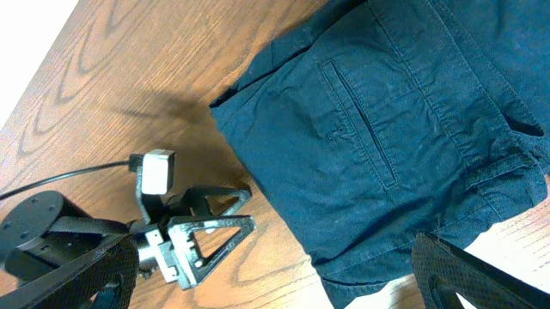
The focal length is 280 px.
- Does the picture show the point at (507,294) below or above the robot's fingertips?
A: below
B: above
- A
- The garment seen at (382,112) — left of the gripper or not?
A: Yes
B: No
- B
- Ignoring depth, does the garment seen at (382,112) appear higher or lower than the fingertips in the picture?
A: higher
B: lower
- A
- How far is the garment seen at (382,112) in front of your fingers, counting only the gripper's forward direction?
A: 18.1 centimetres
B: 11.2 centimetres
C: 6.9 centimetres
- A
